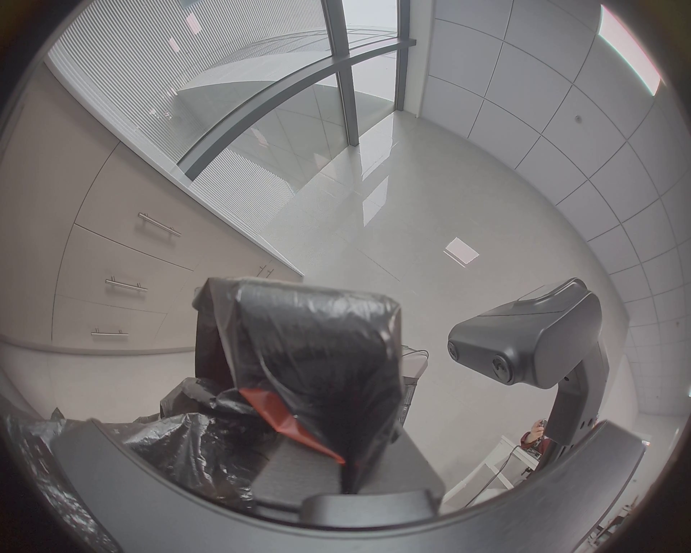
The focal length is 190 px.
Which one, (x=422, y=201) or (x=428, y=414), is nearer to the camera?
(x=428, y=414)

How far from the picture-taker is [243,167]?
3.046ft

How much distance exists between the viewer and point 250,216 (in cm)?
122.8

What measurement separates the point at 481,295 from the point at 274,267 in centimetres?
139.5

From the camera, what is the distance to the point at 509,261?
1166mm

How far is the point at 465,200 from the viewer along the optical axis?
4.358 ft

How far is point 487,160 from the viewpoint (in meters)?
1.397

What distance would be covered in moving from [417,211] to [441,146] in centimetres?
89.8

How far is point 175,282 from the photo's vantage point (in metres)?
0.531

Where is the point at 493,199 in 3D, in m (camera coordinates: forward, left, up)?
(1.297, -1.306, 0.691)

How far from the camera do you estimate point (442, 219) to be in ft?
4.319

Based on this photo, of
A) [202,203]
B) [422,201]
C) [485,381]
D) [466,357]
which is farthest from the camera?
[422,201]

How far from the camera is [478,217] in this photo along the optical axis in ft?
4.199

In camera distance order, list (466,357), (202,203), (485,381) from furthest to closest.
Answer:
(485,381), (202,203), (466,357)

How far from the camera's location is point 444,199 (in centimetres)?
135.3

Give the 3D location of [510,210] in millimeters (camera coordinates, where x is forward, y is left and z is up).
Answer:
(1252, -1461, 598)

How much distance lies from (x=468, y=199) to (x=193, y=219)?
180.3 centimetres

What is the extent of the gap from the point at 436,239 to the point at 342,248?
0.701m

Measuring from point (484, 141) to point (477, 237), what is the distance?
1.179 m

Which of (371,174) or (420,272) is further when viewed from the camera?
(371,174)

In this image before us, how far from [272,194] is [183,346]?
1.163 meters

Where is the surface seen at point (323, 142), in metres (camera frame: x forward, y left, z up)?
(1.337, 0.182, 1.135)
